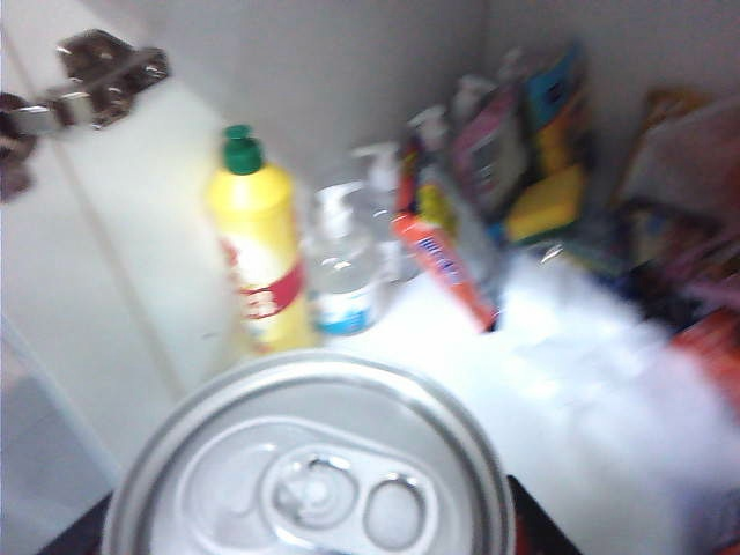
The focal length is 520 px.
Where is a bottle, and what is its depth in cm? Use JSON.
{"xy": [250, 191], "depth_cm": 35.7}
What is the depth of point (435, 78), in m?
0.606
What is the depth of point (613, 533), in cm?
36.7
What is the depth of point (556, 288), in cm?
52.4
